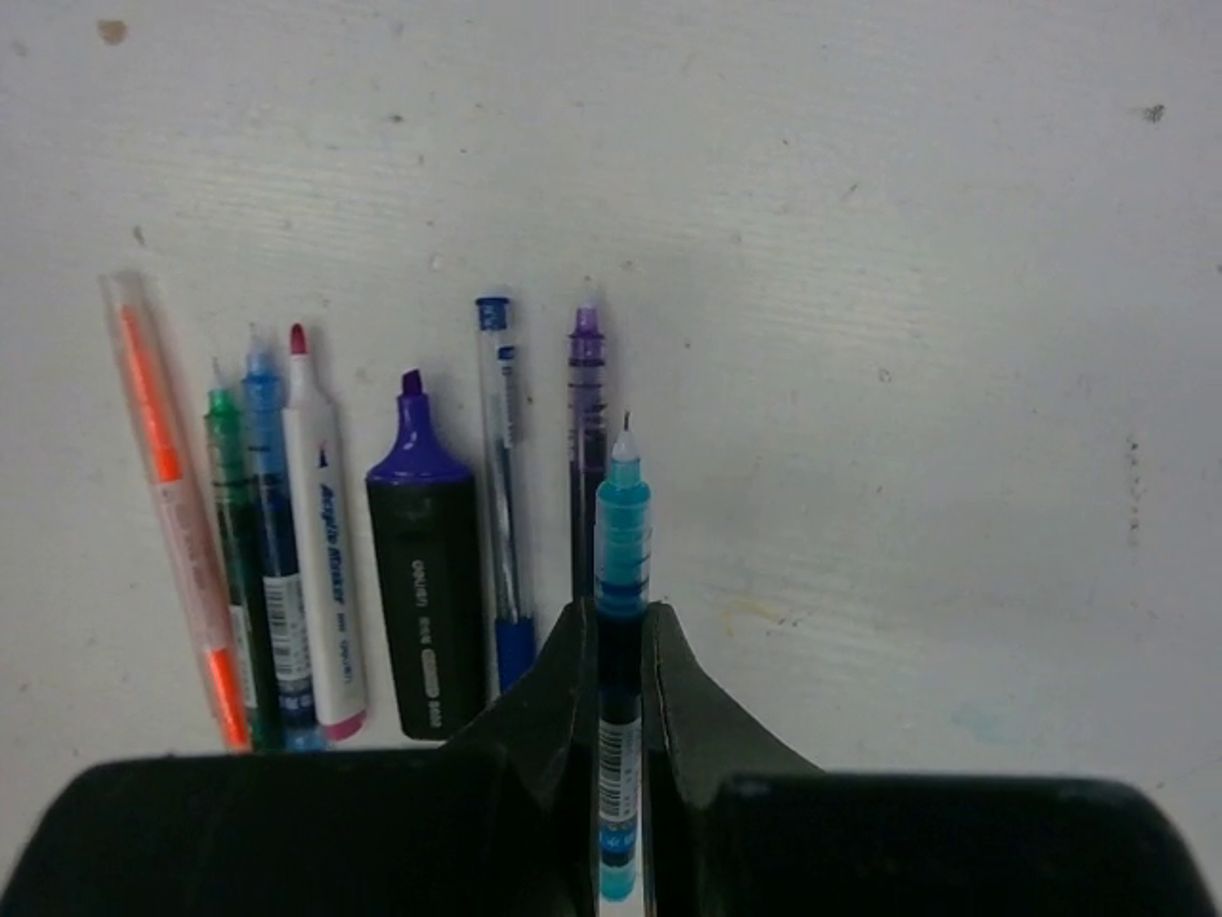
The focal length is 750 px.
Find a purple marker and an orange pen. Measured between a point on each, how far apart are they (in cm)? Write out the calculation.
Purple marker: at (422, 491), depth ≈ 18.3 cm
Orange pen: at (142, 371), depth ≈ 18.9 cm
Offset in the image plane ≈ 8.0 cm
Depth offset = 18.9 - 18.3 = 0.6 cm
Straight-line distance = √(offset in the image plane² + depth offset²) = √(8.0² + 0.6²) = 8.0 cm
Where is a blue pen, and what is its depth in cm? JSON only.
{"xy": [621, 533], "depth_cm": 12.6}
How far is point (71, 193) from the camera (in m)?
0.19
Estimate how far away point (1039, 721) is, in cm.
20.5
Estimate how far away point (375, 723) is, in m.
0.21
